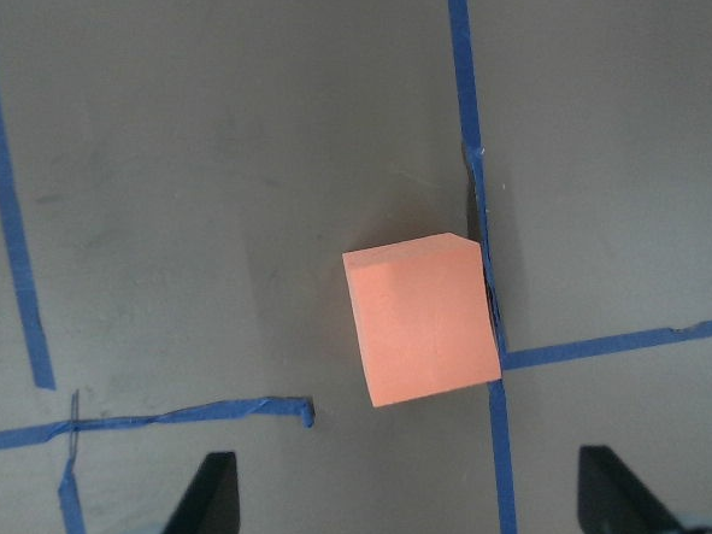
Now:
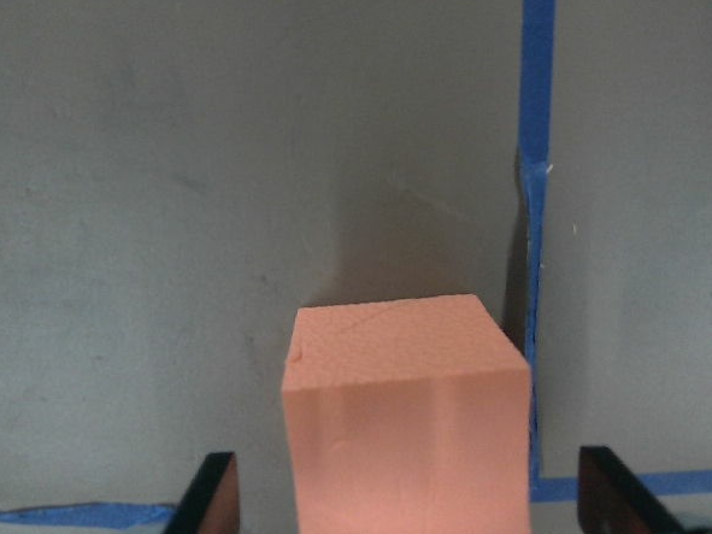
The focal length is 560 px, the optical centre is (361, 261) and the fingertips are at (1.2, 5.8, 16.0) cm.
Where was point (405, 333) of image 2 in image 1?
[411, 248]
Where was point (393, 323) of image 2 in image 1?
[403, 247]
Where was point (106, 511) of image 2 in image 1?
[228, 406]
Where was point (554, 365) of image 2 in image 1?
[504, 275]
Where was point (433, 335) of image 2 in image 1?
[427, 245]
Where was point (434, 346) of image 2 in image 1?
[428, 247]
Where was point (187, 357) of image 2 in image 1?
[276, 292]
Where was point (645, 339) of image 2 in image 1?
[557, 251]
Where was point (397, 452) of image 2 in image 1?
[415, 299]
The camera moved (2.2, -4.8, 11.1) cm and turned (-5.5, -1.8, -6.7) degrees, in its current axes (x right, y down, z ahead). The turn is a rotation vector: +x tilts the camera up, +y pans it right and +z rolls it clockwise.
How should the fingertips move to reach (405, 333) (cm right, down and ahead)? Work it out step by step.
In image 1: (411, 248)
Lens distortion: small
Without the rotation = (411, 248) rotated by (5.5, 1.8, 6.7) degrees = (433, 201)
Disparity in y = 201 - 333 = -132 px
Pixels from centre = 201 - 261 = -60 px
Depth = (focal length * move down - pixels from centre * move ahead) / disparity = (560 * (-4.8) - (-60) * 11.1) / (-132) = (-2688 - (-666)) / (-132) = -2022 / (-132) = 15.3 cm
Right of the camera = (x - centre x) * depth / focal length = (405 - 361) * 15.3 / 560 = 1.2 cm
Down from the camera = (y - centre y) * depth / focal length = (333 - 261) * 15.3 / 560 = 2.0 cm
From the fingertips = (right, down, depth) - fingertips = (1.2, 2.0, 15.3) - (1.2, 5.8, 16.0) = (0.0, -3.8, -0.7) cm
Between the fingers? no
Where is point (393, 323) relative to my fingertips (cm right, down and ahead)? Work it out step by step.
In image 1: (403, 247)
Lens distortion: small
Without the rotation = (403, 247) rotated by (5.5, 1.8, 6.7) degrees = (426, 199)
Disparity in y = 199 - 323 = -124 px
Pixels from centre = 199 - 261 = -62 px
Depth = (focal length * move down - pixels from centre * move ahead) / disparity = (560 * (-4.8) - (-62) * 11.1) / (-124) = (-2688 - (-688.2)) / (-124) = -1999.8 / (-124) = 16.1 cm
Right of the camera = (x - centre x) * depth / focal length = (393 - 361) * 16.1 / 560 = 0.9 cm
Down from the camera = (y - centre y) * depth / focal length = (323 - 261) * 16.1 / 560 = 1.8 cm
From the fingertips = (right, down, depth) - fingertips = (0.9, 1.8, 16.1) - (1.2, 5.8, 16.0) = (-0.3, -4.0, 0.1) cm
Between the fingers? no
